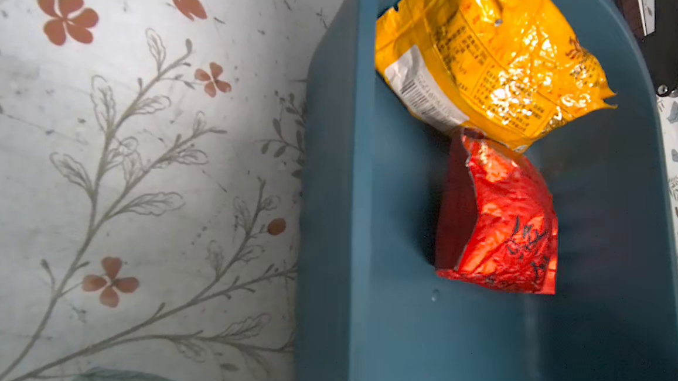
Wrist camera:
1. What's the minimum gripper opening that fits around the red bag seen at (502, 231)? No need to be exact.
The red bag seen at (502, 231) is approximately 5 centimeters in width.
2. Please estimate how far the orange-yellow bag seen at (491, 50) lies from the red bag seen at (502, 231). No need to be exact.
The 3D distance between the orange-yellow bag seen at (491, 50) and the red bag seen at (502, 231) comes to 7 centimeters.
